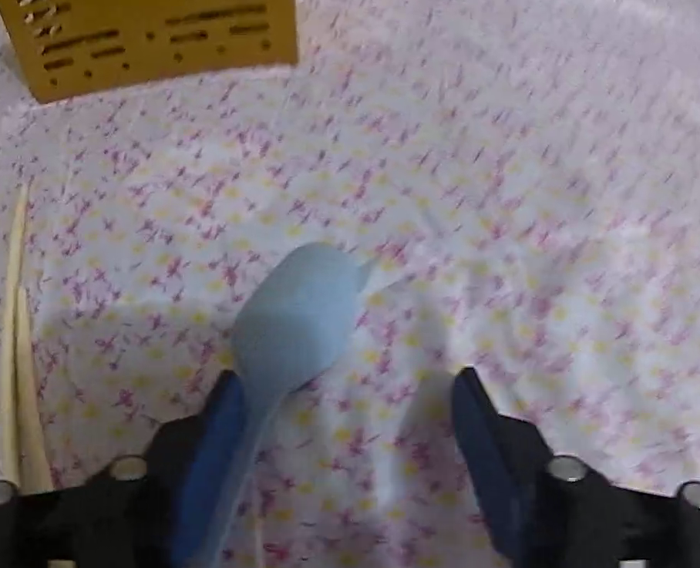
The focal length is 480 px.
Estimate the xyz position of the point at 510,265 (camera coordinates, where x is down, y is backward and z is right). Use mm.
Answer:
(-6, -155, 54)

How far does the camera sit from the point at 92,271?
0.151 meters

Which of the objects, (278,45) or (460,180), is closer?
(460,180)

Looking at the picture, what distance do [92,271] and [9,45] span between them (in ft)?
0.777

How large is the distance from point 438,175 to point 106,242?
0.419 ft

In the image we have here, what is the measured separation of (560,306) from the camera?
146 millimetres

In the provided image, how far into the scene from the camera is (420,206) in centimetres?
16.8

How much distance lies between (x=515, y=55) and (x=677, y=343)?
17.0 centimetres

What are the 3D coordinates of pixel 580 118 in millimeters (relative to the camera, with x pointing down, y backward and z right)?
(-77, -197, 110)

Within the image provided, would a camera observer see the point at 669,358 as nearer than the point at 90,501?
No

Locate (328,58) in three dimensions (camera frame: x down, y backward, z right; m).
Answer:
(-0.112, -0.218, -0.011)

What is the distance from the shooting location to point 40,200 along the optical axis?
16.8 cm

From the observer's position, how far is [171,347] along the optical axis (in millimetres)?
139

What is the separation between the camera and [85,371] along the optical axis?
0.434ft

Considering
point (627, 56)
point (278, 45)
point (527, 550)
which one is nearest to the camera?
point (527, 550)

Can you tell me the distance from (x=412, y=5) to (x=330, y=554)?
0.278 metres

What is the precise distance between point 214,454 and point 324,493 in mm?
40

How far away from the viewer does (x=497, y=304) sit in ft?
0.483

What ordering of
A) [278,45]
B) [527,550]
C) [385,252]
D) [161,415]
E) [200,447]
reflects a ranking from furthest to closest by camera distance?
[278,45], [385,252], [161,415], [200,447], [527,550]

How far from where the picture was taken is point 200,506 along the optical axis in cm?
7.9

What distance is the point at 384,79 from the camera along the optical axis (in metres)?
0.208

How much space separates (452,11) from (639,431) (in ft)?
0.803

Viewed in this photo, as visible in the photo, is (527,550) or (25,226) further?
(25,226)
